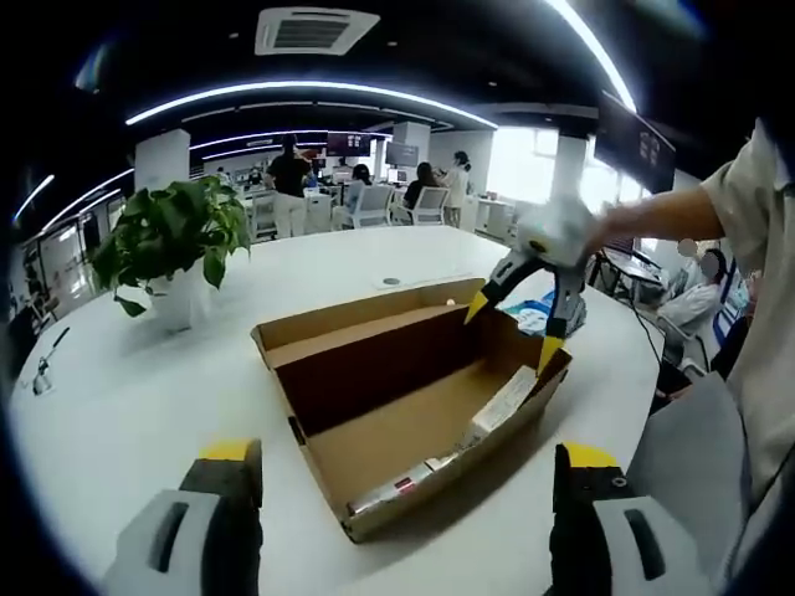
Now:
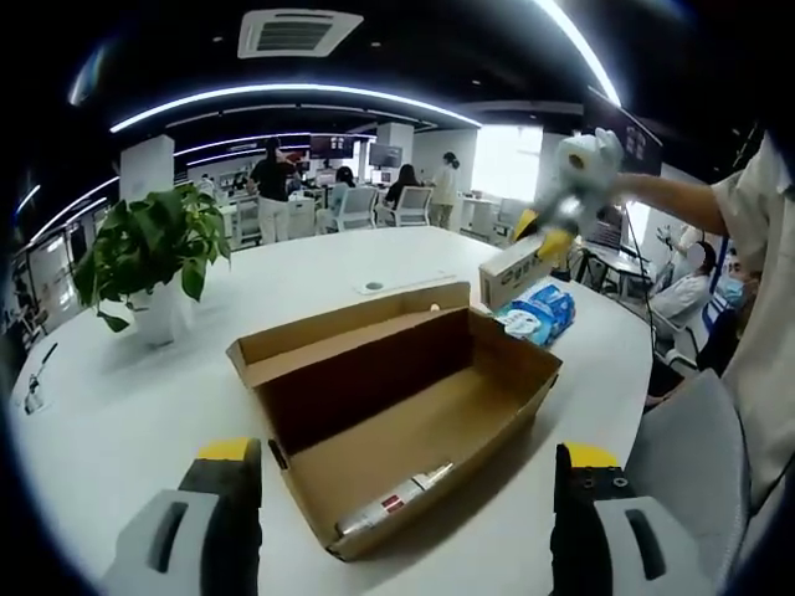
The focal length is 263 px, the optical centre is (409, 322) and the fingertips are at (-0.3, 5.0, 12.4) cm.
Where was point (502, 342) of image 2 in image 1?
[515, 337]
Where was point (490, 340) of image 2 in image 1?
[503, 335]
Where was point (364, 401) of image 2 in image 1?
[381, 388]
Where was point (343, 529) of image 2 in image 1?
[355, 508]
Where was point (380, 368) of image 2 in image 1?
[398, 355]
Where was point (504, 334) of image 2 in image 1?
[517, 330]
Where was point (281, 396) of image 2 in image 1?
[301, 380]
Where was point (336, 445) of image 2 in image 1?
[352, 429]
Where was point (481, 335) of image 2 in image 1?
[495, 330]
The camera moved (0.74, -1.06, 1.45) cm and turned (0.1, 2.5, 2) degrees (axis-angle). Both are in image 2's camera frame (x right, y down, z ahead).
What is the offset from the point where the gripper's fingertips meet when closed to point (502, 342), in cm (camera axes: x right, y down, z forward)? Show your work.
Match in image 1: (515, 337)
Lens distortion: small
Without the rotation = (515, 337) rotated by (-0.1, -2.5, -2) degrees = (502, 334)
Shift in y = 334 - 342 = -8 px, too small to triangulate
Depth by eye ~ 32.4 cm
Right of the camera ~ 12.0 cm
Down from the camera ~ 2.6 cm
From the fingertips = (right, down, depth) - fingertips = (12.0, 2.6, 32.4) - (-0.3, 5.0, 12.4) = (12.3, -2.4, 20.0) cm
Between the fingers? no
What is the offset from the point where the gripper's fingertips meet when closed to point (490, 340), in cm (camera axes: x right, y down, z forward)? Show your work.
Match in image 1: (503, 335)
Lens distortion: small
Without the rotation = (503, 335) rotated by (-0.1, -2.5, -2) degrees = (491, 332)
Shift in y = 332 - 340 = -8 px, too small to triangulate
Depth by eye ~ 34.0 cm
Right of the camera ~ 10.8 cm
Down from the camera ~ 2.5 cm
From the fingertips = (right, down, depth) - fingertips = (10.8, 2.5, 34.0) - (-0.3, 5.0, 12.4) = (11.1, -2.5, 21.6) cm
Between the fingers? no
